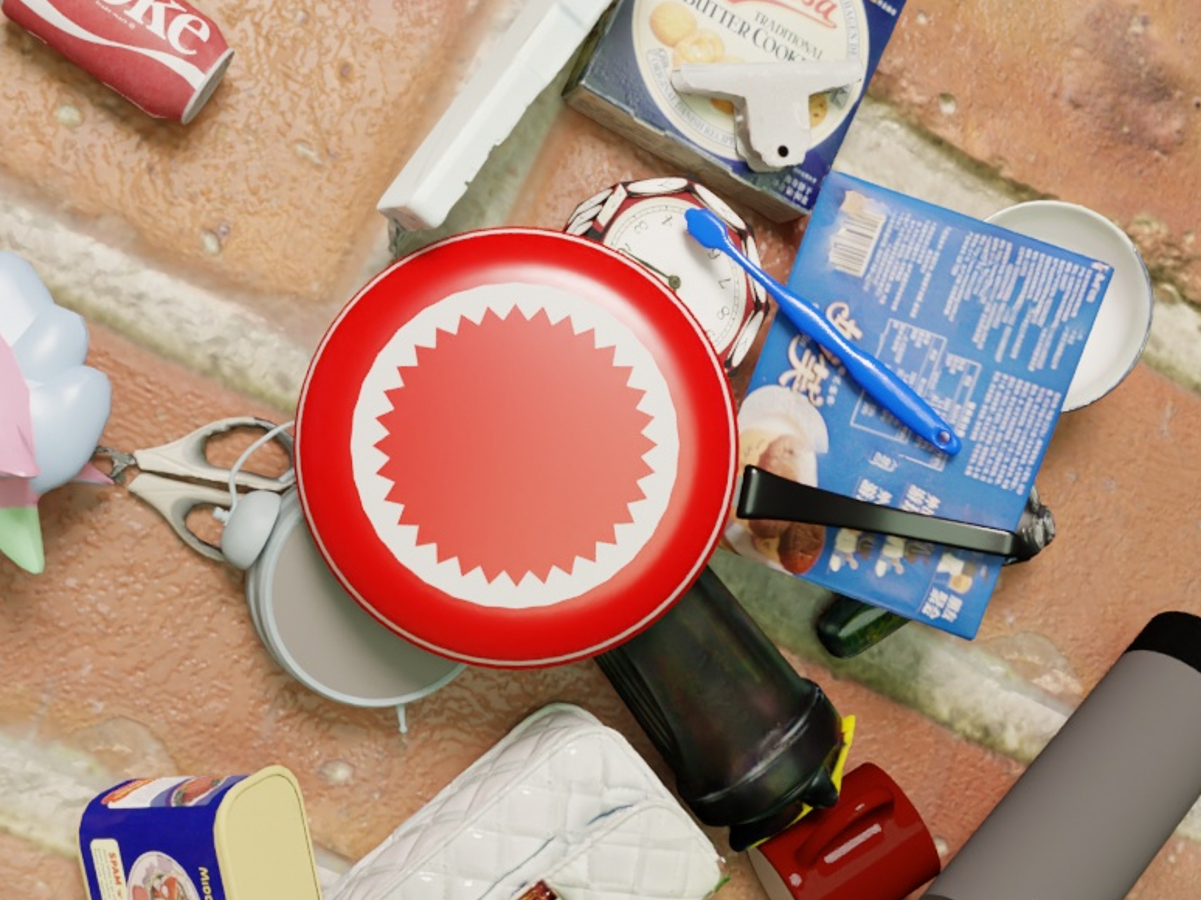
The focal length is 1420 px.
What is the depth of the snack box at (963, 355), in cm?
75.3
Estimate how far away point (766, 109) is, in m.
0.706
